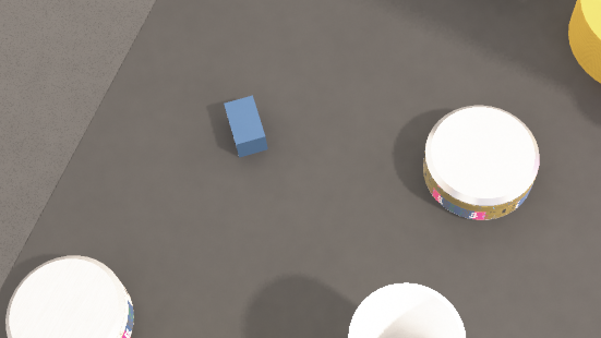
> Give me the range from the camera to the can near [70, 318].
about 24.7 in
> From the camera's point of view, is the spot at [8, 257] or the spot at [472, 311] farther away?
the spot at [8, 257]
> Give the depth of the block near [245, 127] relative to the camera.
about 27.6 in
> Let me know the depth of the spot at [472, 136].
about 26.4 in
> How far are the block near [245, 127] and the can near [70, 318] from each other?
about 7.7 in
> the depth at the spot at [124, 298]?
about 25.1 in
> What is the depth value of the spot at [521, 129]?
about 26.4 in
